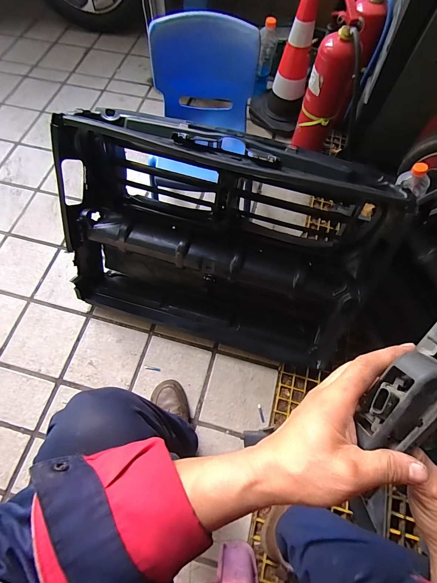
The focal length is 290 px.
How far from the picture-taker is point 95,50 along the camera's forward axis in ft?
5.08

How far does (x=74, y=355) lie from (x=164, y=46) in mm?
902

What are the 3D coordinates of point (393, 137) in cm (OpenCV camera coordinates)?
(64.1, -56.4, 105.2)

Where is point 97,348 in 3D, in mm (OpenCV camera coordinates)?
(-380, 180, 906)

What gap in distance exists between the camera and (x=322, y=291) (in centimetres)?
73.7

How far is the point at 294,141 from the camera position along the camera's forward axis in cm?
115.8

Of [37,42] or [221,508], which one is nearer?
[221,508]

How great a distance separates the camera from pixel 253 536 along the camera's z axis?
738mm

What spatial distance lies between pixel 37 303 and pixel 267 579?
101.9cm

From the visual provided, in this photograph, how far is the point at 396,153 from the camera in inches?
42.65

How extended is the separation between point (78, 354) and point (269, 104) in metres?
1.31

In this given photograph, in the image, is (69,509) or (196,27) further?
(196,27)

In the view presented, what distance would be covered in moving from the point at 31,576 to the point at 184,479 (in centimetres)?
12.5

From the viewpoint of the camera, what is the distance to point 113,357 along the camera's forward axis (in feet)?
2.93

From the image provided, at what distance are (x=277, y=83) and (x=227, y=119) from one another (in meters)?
0.52

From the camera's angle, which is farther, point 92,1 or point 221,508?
point 92,1

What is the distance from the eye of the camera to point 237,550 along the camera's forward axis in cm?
70.8

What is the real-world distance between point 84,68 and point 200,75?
104.9cm

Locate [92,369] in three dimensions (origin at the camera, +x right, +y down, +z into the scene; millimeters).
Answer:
(-387, 239, 884)

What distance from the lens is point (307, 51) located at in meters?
1.10

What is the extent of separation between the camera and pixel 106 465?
263mm

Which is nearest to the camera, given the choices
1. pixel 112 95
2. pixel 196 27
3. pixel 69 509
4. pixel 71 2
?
pixel 69 509

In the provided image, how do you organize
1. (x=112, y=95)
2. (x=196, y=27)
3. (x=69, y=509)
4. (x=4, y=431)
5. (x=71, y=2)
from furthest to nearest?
1. (x=71, y=2)
2. (x=112, y=95)
3. (x=4, y=431)
4. (x=196, y=27)
5. (x=69, y=509)
